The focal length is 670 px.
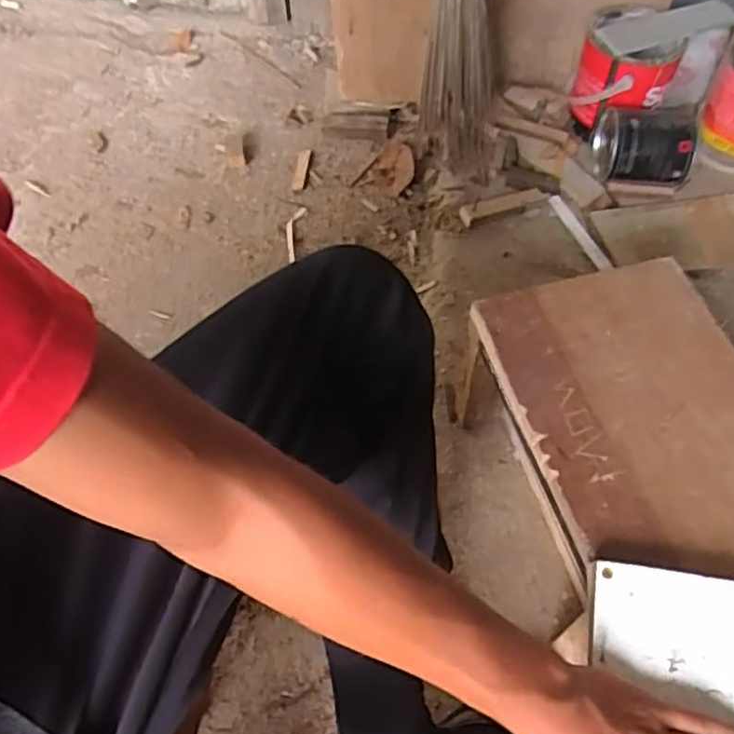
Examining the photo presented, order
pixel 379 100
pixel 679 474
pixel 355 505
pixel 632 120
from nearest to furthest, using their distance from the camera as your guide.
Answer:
pixel 355 505
pixel 679 474
pixel 632 120
pixel 379 100

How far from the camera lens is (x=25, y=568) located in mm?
410

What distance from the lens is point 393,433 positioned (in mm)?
491

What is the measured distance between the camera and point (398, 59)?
1.091m

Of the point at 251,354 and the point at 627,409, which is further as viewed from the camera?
the point at 627,409

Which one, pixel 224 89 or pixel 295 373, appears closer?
pixel 295 373

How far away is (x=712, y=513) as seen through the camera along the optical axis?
51.6 centimetres

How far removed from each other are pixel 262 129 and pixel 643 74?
0.614 metres

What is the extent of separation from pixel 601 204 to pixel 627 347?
1.527 ft

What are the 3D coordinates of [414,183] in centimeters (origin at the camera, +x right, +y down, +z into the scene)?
(7.7, -29.6, 107.8)

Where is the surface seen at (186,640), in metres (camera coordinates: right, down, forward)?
(-0.109, 0.168, 0.421)

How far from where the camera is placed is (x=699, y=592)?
1.524 ft

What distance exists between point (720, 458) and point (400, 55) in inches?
32.73

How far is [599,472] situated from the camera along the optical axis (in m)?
0.539

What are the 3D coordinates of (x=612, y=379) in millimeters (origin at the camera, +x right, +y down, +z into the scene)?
(222, 11, 587)

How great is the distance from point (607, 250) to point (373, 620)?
766mm

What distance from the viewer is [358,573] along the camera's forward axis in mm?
352

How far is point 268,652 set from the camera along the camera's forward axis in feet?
2.333

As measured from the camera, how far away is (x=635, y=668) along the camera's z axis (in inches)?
17.66

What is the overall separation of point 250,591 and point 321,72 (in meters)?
1.065

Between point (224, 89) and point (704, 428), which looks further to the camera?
point (224, 89)

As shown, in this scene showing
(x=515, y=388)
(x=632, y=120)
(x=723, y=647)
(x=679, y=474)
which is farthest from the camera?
(x=632, y=120)

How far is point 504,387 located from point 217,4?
110.9cm
